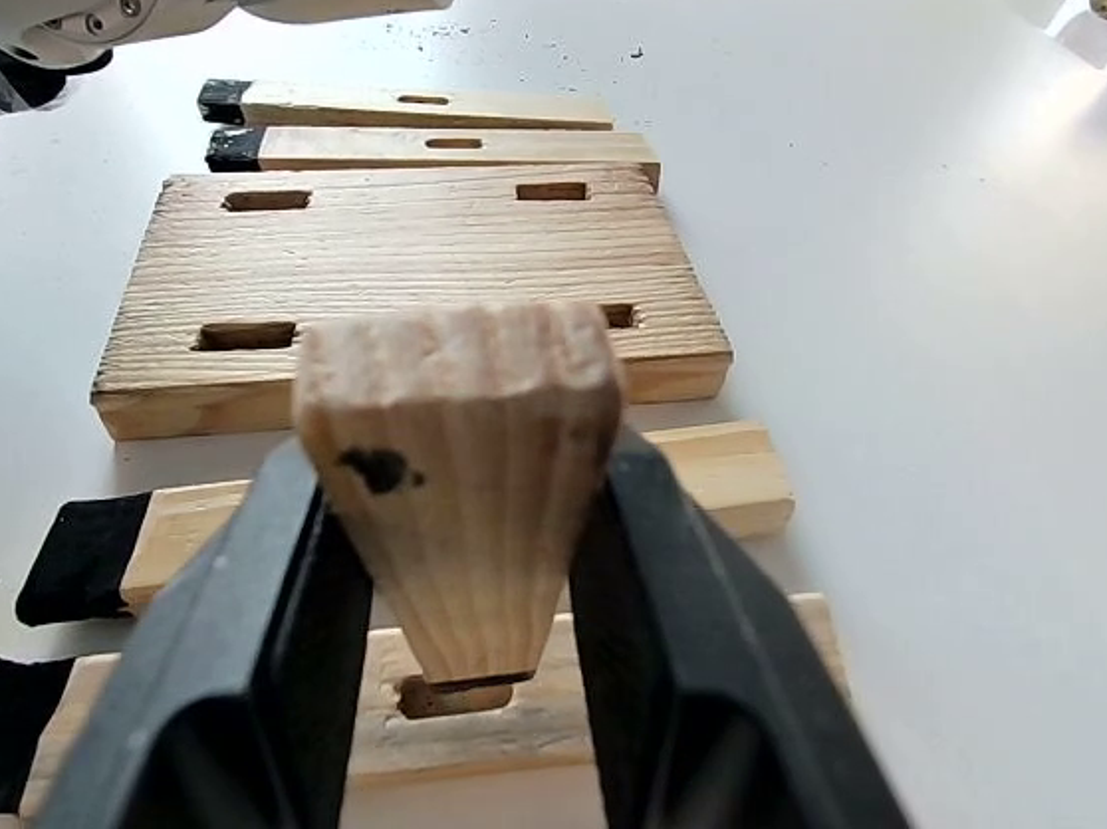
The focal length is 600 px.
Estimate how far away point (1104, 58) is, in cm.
47.4
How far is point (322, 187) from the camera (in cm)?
27.1
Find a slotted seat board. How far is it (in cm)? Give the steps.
Position in the image: (248, 258)
Endpoints: (119, 310), (691, 271)
Size in pixels = sqrt((691 - 119)**2 + (310 - 271)**2) = 573 px
Actual size ~ 22.1 cm
Depth = focal length * actual size / size in pixels = 600 * 22.1 / 573 = 23.1 cm
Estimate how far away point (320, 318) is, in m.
0.22
